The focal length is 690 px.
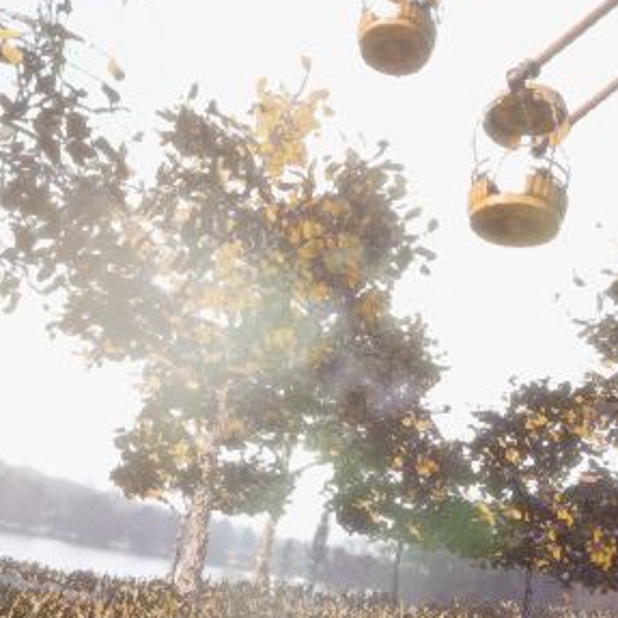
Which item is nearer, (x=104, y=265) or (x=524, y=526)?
(x=524, y=526)

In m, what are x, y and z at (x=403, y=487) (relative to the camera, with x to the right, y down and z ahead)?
(5.18, 9.53, 36.14)

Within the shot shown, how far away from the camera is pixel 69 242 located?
30.0 m

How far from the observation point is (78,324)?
3781cm

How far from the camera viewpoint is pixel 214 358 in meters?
38.8

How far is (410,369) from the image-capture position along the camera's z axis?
45.7 metres

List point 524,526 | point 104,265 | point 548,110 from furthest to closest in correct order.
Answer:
point 104,265, point 524,526, point 548,110

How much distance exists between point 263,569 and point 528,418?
25.9 metres

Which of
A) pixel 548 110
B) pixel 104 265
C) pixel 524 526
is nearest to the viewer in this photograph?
pixel 548 110

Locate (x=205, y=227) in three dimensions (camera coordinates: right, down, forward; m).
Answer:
(-3.18, -2.58, 22.38)

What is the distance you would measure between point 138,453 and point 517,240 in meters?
31.6

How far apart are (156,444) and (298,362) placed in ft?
32.2

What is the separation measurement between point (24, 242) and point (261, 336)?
40.5 feet

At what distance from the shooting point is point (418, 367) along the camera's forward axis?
44114 millimetres

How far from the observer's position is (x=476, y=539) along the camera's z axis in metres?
25.8

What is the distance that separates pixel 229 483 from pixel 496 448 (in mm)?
17409

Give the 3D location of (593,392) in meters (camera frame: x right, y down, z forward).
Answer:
(8.71, 2.58, 20.24)

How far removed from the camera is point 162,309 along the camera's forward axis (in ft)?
114

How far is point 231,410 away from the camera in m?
40.6

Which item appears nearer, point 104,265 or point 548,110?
point 548,110

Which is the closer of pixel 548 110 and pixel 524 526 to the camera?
pixel 548 110

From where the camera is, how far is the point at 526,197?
11.3 m

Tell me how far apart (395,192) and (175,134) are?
14.7m
